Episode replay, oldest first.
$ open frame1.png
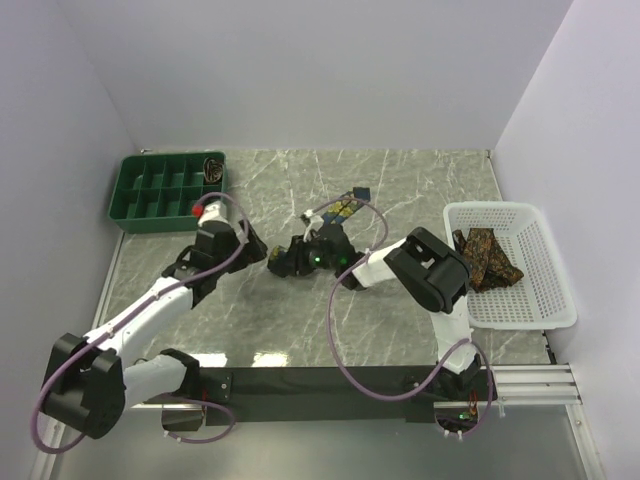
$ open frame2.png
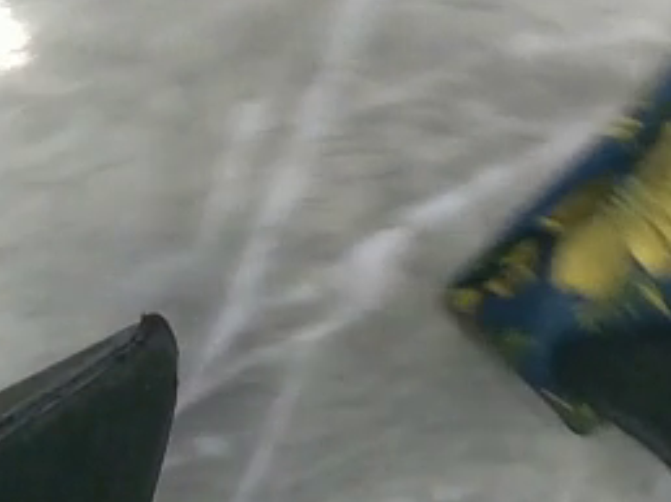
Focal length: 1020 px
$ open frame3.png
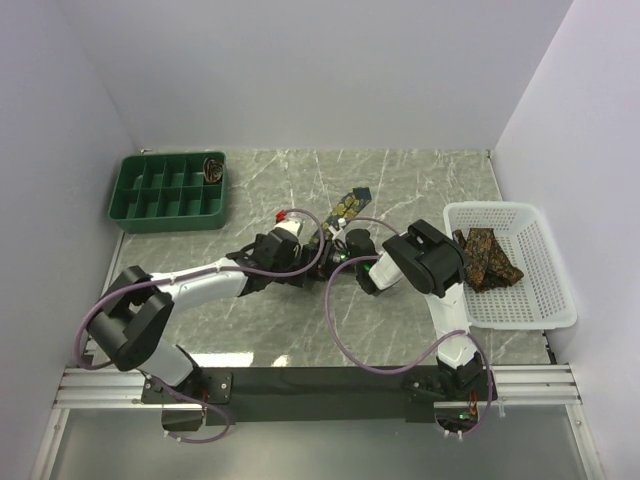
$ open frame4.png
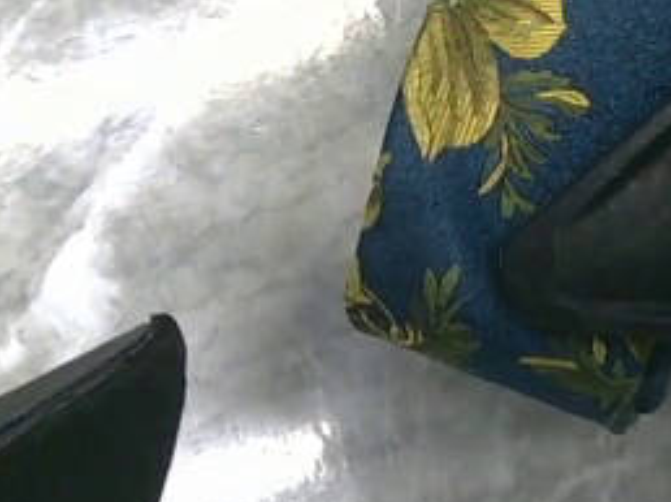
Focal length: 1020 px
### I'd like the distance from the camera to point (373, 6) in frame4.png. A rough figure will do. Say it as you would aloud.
eighteen centimetres

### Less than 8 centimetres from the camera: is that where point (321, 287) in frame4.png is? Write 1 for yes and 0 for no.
0

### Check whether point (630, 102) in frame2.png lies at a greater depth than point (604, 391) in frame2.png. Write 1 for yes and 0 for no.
1

